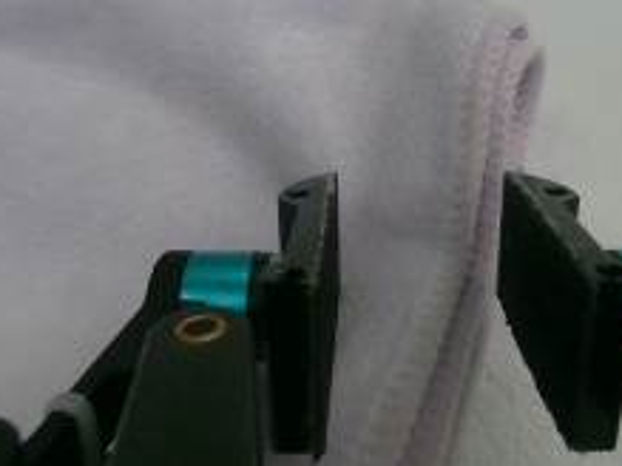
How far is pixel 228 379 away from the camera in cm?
6.3

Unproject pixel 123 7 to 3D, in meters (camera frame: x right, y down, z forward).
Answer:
(-0.049, -0.060, 0.163)

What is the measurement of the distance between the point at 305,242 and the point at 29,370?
7.4 cm

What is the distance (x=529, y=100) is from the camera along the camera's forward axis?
151mm

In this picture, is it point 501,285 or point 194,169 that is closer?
point 501,285

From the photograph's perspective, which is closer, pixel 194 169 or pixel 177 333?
pixel 177 333

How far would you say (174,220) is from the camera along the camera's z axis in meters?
0.143

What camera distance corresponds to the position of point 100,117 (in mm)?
161

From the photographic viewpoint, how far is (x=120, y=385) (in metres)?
0.073

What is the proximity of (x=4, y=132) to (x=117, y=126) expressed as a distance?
2.9cm

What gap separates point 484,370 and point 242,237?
0.058m

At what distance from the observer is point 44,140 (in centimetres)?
15.9

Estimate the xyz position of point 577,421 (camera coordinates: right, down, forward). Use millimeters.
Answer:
(34, 24, 76)

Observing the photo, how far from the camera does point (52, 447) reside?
0.209 ft

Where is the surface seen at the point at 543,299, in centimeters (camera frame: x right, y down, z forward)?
(3.2, 0.9, 8.4)

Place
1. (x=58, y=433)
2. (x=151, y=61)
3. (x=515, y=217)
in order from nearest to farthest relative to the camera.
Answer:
(x=58, y=433)
(x=515, y=217)
(x=151, y=61)

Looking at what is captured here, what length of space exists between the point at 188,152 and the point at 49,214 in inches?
1.37

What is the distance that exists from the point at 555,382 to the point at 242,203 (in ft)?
0.274

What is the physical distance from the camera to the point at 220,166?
0.150m

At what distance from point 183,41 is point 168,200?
0.141 feet

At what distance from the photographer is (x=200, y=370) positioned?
2.53 inches

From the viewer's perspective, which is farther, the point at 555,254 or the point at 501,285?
the point at 501,285

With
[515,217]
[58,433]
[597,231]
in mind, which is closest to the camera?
[58,433]
